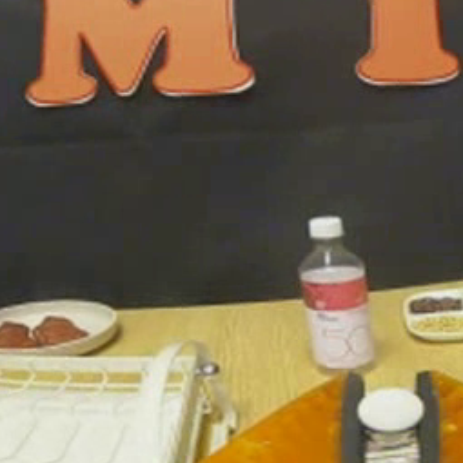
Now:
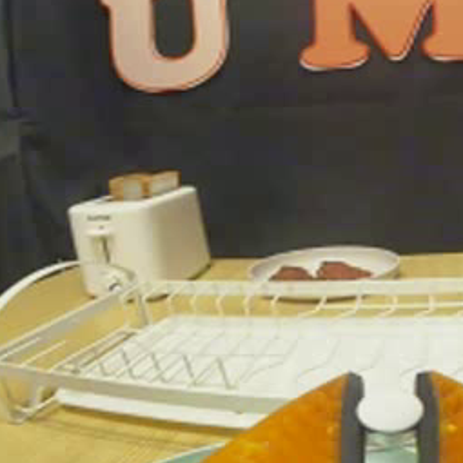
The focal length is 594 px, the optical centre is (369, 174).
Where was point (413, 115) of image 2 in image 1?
[146, 155]
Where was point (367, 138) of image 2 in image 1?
[92, 181]
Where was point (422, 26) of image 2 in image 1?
[153, 57]
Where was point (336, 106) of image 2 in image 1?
[75, 144]
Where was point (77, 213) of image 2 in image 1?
out of view
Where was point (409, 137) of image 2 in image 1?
[135, 179]
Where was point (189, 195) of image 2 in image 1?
out of view
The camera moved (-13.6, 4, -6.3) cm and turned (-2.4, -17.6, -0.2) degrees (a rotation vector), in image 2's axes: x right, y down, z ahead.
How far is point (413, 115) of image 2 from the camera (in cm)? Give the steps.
Same point in image 1: (146, 155)
Lens distortion: too large to triangulate
Estimated depth ≈ 91.4 cm
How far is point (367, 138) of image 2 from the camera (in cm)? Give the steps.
Same point in image 1: (92, 181)
Lens distortion: too large to triangulate
Estimated depth ≈ 93.1 cm
